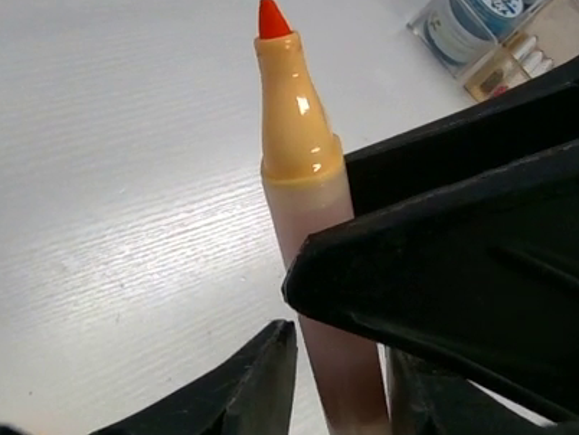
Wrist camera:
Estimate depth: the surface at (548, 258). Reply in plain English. Close to 84 millimeters.
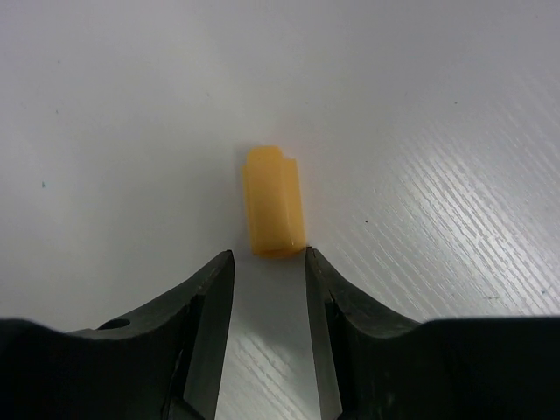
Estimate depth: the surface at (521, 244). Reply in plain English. Close to 140 millimeters.
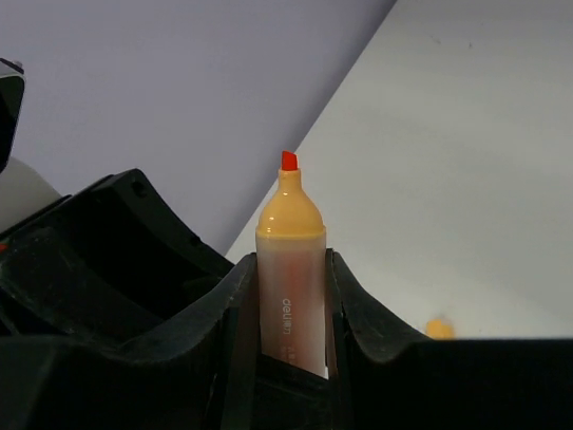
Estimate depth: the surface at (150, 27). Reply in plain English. Close to 485 millimeters.
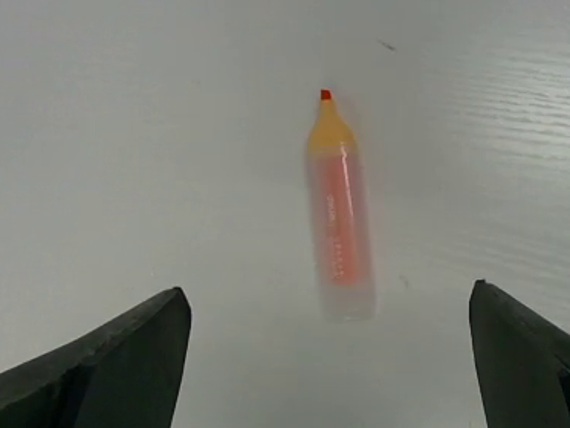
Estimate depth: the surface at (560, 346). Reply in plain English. Close to 96 millimeters.
